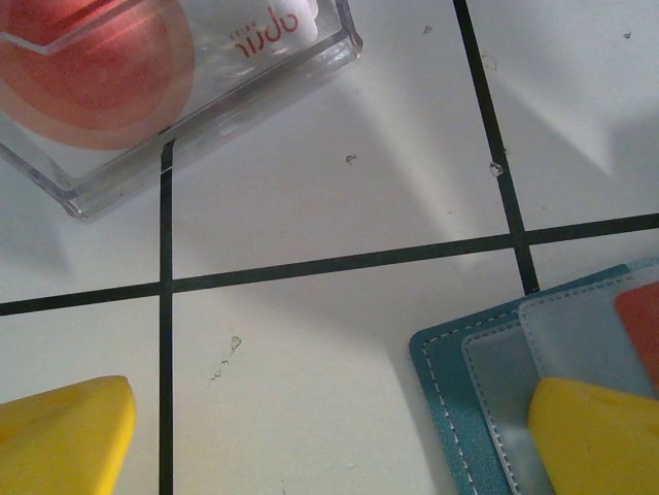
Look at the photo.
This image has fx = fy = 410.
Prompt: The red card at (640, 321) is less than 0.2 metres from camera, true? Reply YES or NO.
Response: YES

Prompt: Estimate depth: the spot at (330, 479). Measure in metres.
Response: 0.099

